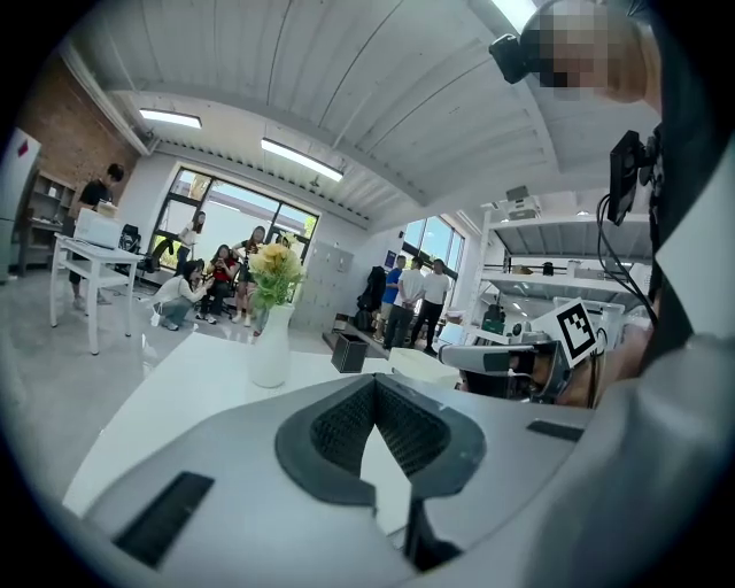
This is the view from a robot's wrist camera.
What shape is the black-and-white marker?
Square

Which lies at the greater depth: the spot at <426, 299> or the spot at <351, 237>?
spot at <351, 237>

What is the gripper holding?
The gripper isn't holding anything.

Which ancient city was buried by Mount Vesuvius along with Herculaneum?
Pompeii was buried along with Herculaneum in AD 79.

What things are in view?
Flowers, vase, tables, people, shelves, windows, ceiling lights, gripper

